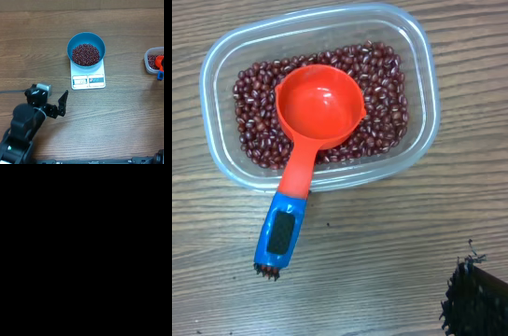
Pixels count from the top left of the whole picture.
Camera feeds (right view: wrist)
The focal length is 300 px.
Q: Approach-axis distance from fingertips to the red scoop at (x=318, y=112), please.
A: 16.4 cm
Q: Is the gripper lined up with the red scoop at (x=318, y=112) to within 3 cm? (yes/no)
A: yes
